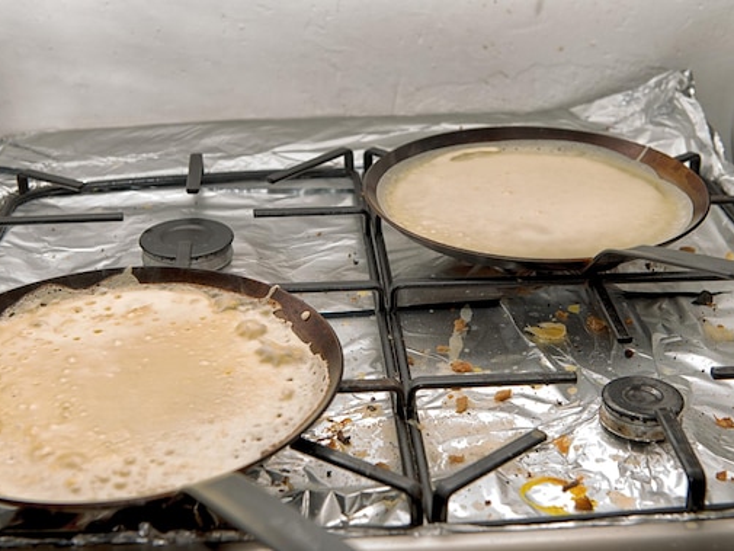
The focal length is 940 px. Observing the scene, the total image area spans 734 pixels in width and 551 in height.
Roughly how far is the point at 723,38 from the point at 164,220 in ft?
2.87

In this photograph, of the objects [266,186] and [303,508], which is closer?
[303,508]

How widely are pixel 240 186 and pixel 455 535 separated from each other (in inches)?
27.5

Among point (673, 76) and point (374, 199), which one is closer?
point (374, 199)

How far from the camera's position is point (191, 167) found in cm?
127

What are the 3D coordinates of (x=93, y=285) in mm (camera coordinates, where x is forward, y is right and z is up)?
(958, -278, -10)

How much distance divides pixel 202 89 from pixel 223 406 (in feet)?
2.43

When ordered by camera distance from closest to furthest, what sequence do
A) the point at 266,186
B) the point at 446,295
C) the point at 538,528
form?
the point at 538,528, the point at 446,295, the point at 266,186

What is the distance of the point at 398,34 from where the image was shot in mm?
1388

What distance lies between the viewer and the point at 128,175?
1.31 metres

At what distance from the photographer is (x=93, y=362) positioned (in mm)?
839

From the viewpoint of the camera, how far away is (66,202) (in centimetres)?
125

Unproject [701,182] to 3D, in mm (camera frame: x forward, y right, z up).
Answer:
(1125, 396, 110)

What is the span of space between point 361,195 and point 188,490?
631 millimetres

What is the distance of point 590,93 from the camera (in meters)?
1.47

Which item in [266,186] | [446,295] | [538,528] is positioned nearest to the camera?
[538,528]

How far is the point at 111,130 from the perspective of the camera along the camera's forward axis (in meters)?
1.40

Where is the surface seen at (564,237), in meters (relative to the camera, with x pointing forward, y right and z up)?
(1.06, 0.22, 0.04)

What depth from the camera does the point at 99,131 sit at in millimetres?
1399

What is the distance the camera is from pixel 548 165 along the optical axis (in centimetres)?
123

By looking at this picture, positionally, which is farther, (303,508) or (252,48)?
(252,48)

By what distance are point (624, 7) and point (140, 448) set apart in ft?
3.34

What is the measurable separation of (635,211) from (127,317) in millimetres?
594
